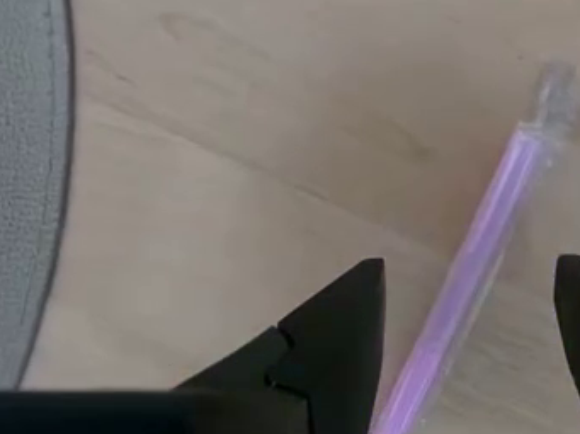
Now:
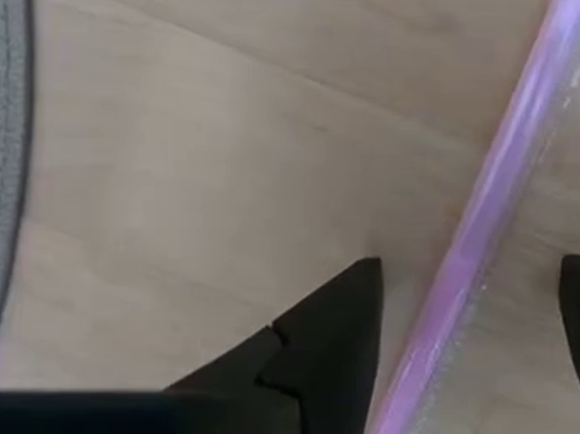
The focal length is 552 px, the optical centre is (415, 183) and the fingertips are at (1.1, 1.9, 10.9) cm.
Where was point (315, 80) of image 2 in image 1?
[308, 193]
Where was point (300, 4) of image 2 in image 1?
[299, 131]
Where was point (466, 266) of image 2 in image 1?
[438, 343]
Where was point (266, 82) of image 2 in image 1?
[266, 192]
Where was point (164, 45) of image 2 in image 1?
[181, 157]
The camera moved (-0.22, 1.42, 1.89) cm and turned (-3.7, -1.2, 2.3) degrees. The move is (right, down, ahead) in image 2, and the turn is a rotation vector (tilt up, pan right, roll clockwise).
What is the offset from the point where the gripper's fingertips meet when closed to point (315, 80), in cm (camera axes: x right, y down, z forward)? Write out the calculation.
In image 1: (308, 193)
Lens distortion: small
With the camera's turn undone = (308, 193) rotated by (3.7, 1.2, -2.3) degrees = (320, 161)
Parallax in y = 161 − 80 = 81 px
Pixels from centre = 161 − 183 = -22 px
Depth = (focal length × move down − pixels from centre × move ahead) ÷ parallax = (552 × 1.42 − (-22) × 1.89) ÷ 81 = (783.84 − (-41.58)) ÷ 81 = 825.42 ÷ 81 = 10.2 cm
Right of the camera = (x − centre x) × depth ÷ focal length = (315 − 415) × 10.2 ÷ 552 = -1.8 cm
Down from the camera = (y − centre y) × depth ÷ focal length = (80 − 183) × 10.2 ÷ 552 = -1.9 cm
From the fingertips = (right, down, depth) − fingertips = (-1.8, -1.9, 10.2) − (1.1, 1.9, 10.9) = (-2.9, -3.8, -0.7) cm
Between the fingers? no
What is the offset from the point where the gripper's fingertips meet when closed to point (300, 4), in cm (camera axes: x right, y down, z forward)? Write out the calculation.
In image 1: (299, 131)
Lens distortion: small
With the camera's turn undone = (299, 131) rotated by (3.7, 1.2, -2.3) degrees = (307, 100)
Parallax in y = 100 − 4 = 96 px
Pixels from centre = 100 − 183 = -83 px
Depth = (focal length × move down − pixels from centre × move ahead) ÷ parallax = (552 × 1.42 − (-83) × 1.89) ÷ 96 = (783.84 − (-156.87)) ÷ 96 = 940.71 ÷ 96 = 9.8 cm
Right of the camera = (x − centre x) × depth ÷ focal length = (300 − 415) × 9.8 ÷ 552 = -2.0 cm
Down from the camera = (y − centre y) × depth ÷ focal length = (4 − 183) × 9.8 ÷ 552 = -3.2 cm
From the fingertips = (right, down, depth) − fingertips = (-2.0, -3.2, 9.8) − (1.1, 1.9, 10.9) = (-3.1, -5.1, -1.1) cm
Between the fingers? no
